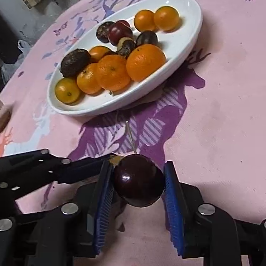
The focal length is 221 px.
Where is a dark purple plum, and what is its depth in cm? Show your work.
Pixel: (138, 181)
Edge pixels: (121, 197), (154, 163)
Size in pixels = sqrt((154 - 121)^2 + (197 - 163)^2) = 47 px
Real size ≈ 2.5 cm
Depth = focal length * real size / size in pixels = 221 * 2.5 / 47 = 11.8 cm
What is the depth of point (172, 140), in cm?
19.6
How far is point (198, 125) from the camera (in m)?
0.191
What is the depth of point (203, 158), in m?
0.169
